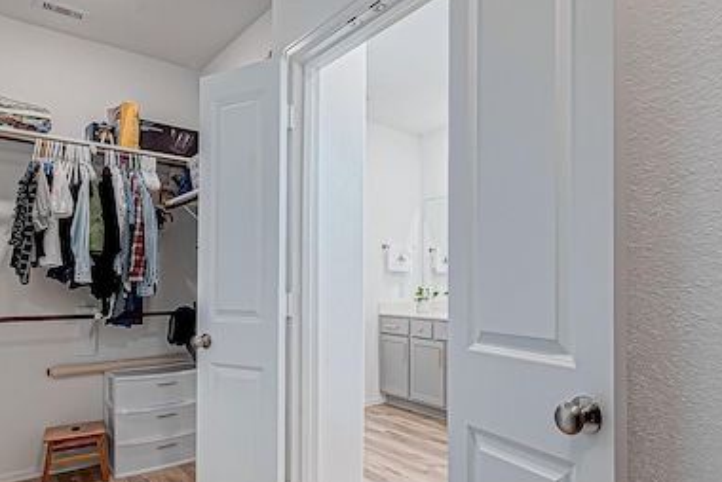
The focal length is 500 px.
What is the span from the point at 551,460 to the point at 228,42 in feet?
10.9

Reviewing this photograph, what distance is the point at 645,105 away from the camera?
2.88 ft

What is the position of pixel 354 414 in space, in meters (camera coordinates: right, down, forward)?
(-0.02, 0.78, 2.21)

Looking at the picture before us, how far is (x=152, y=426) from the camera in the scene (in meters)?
3.13

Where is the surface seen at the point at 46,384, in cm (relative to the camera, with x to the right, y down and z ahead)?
(-185, 88, 323)

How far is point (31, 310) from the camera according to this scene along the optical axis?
3229mm

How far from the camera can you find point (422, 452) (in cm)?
320

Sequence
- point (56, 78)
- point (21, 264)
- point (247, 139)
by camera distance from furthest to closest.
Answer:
1. point (56, 78)
2. point (21, 264)
3. point (247, 139)

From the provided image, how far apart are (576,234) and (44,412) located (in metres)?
3.44

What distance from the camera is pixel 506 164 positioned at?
0.99 m

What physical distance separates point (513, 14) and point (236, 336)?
60.1 inches

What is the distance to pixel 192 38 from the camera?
3.47 metres

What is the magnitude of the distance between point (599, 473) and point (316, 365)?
53.0 inches

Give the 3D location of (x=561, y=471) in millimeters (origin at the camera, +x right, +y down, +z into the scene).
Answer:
(359, 411, 824)

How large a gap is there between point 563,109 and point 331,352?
61.6 inches

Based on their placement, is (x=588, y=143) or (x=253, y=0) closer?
(x=588, y=143)

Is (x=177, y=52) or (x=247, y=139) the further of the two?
(x=177, y=52)

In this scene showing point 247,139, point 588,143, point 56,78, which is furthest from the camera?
point 56,78

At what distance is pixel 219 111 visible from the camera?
2191 mm

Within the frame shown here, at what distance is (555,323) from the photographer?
2.80 feet

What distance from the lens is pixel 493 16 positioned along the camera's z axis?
105cm

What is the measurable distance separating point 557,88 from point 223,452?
1.85 meters
